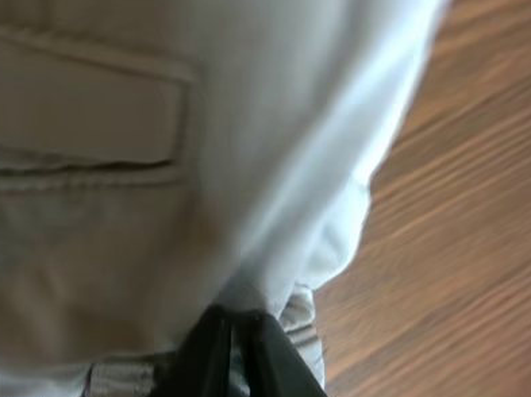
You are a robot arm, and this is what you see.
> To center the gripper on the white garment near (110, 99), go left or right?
left
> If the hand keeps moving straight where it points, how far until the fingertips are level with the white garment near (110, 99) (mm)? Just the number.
36
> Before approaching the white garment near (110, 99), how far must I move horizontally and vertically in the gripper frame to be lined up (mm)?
left 32, up 41
